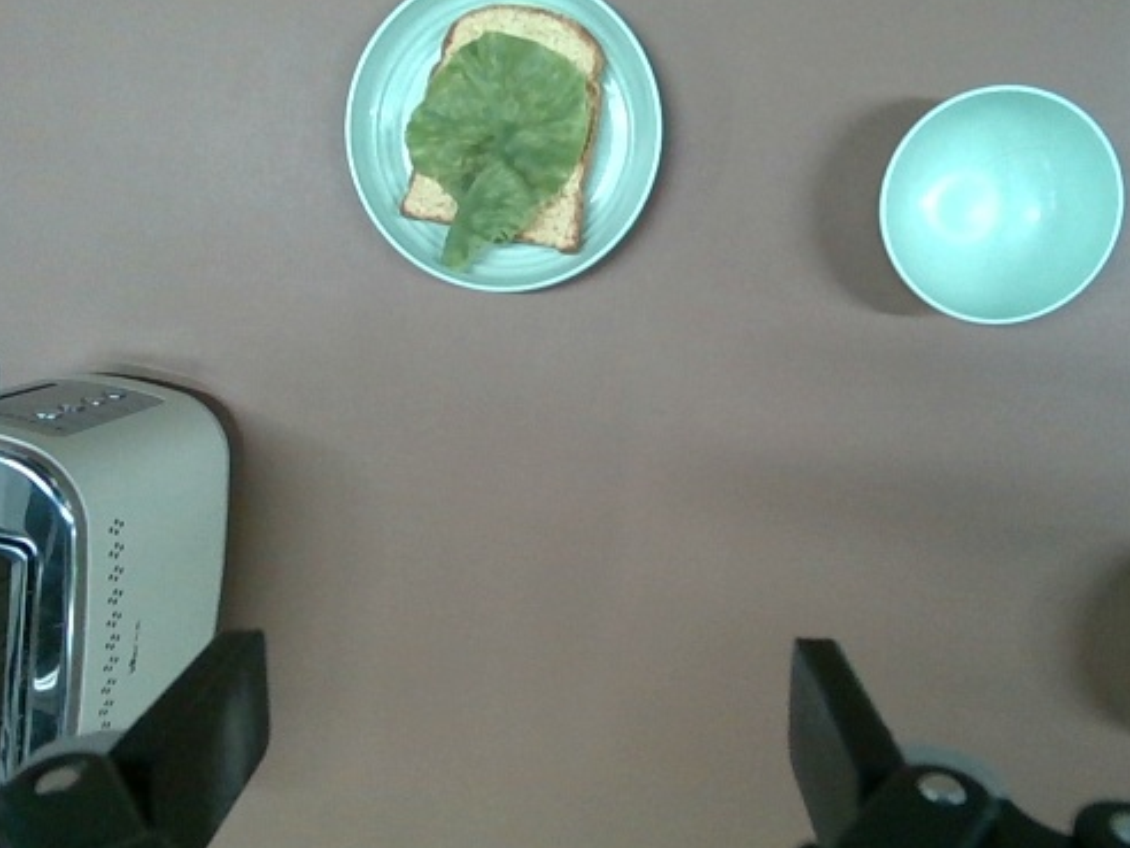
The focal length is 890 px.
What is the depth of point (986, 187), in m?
0.548
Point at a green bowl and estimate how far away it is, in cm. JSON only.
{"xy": [1004, 189], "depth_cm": 54.6}
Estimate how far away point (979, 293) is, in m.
0.537
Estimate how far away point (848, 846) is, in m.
0.090
